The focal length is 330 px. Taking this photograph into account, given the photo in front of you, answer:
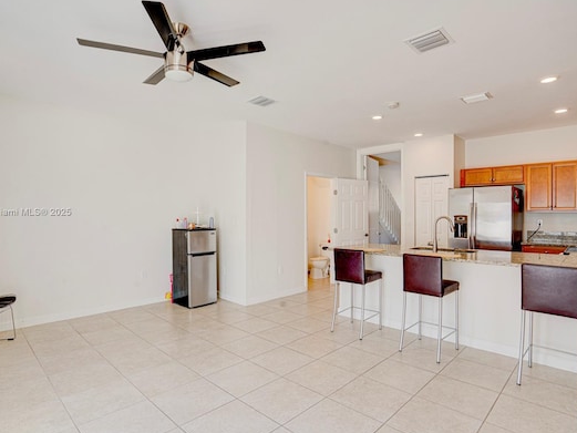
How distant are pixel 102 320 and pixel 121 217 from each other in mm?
1502

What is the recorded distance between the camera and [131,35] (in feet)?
8.50

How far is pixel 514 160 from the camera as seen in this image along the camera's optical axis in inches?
229

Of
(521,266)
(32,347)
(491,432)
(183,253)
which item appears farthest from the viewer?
(183,253)

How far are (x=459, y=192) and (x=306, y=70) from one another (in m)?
3.78

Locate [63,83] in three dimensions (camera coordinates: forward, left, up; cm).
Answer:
(358, 250, 147)

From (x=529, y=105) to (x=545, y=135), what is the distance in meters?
1.71

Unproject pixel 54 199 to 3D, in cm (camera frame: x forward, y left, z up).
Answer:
(438, 316, 23)

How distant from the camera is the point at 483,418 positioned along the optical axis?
2305mm

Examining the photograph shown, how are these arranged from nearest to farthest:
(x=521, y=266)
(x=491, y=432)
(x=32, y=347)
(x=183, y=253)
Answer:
(x=491, y=432)
(x=521, y=266)
(x=32, y=347)
(x=183, y=253)

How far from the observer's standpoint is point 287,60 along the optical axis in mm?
3020

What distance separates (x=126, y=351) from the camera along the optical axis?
3405 mm

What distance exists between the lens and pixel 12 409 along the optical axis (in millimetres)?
2394

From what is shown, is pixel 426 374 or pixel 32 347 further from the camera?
pixel 32 347

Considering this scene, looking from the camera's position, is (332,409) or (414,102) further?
(414,102)

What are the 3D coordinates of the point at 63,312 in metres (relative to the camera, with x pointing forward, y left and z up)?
(4.42, 3.05, -1.31)

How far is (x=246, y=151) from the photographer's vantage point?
200 inches

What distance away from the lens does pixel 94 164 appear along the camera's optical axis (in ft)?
15.4

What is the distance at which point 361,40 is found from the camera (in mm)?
2672

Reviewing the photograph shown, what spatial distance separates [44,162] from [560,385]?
239 inches

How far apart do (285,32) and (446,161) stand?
4431 mm

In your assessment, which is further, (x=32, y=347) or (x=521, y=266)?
(x=32, y=347)

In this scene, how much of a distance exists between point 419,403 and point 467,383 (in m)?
0.60
